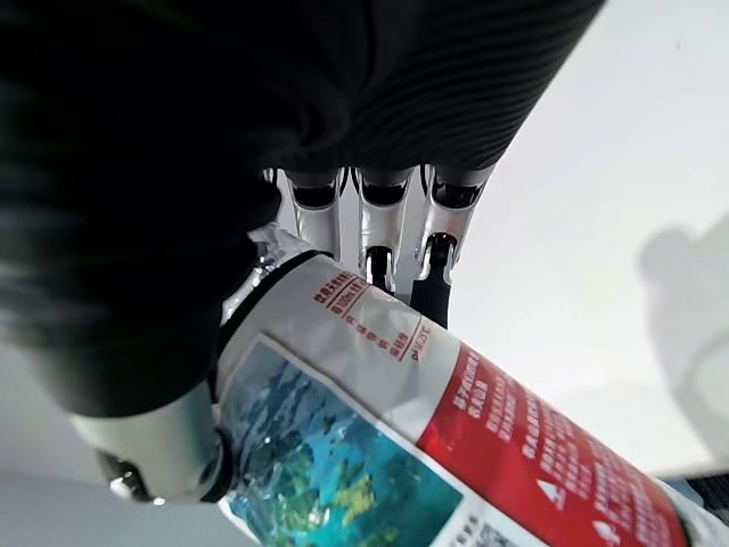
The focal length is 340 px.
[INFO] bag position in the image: no bag visible
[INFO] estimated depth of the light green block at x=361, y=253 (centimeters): not in view
